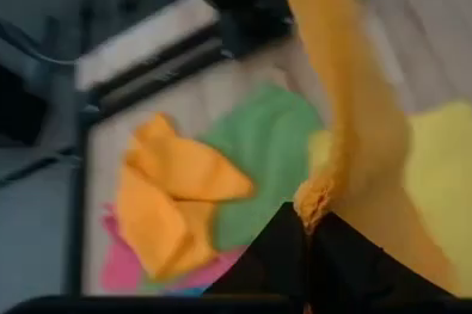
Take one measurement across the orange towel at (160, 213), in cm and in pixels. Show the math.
True size ≈ 16.6 cm
Edge pixels: (135, 253), (206, 145)
Size in the image = √((206 - 135)² + (253 - 145)²) = 129 px
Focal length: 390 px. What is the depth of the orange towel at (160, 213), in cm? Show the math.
Distance from the camera = focal length × true size / size in the image = 390 × 16.6 / 129 = 50.2 cm
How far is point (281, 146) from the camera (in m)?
0.503
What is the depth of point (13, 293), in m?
1.772
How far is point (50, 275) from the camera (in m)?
1.721
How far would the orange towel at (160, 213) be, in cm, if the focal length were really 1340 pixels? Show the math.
Distance from the camera = focal length × true size / size in the image = 1340 × 16.6 / 129 = 172.4 cm
